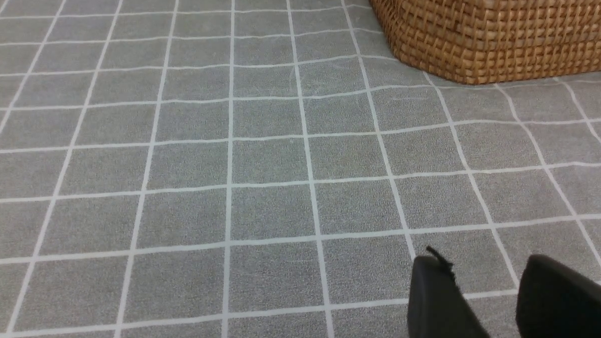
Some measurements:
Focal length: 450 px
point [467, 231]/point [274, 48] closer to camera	point [467, 231]
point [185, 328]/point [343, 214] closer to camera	point [185, 328]
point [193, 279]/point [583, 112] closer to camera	point [193, 279]
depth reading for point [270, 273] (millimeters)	233
